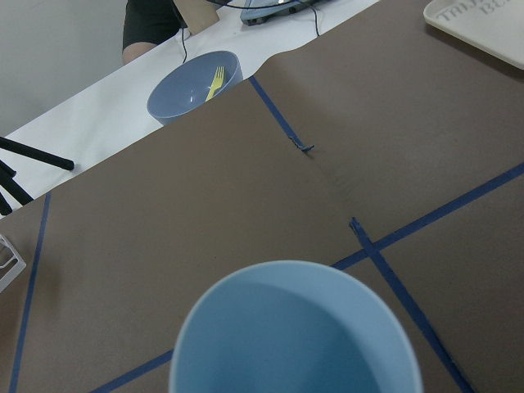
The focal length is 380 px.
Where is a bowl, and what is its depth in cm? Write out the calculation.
Position in the image: (182, 90)
Edge pixels: (148, 110), (237, 57)
Size in pixels = √((237 − 148)² + (110 − 57)²) = 104 px
Actual size ≈ 19.4 cm
Depth = focal length × actual size / size in pixels = 380 × 19.4 / 104 = 70.9 cm
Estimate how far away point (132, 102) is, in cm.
99.9
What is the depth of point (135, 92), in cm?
103.3
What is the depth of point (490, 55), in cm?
43.9
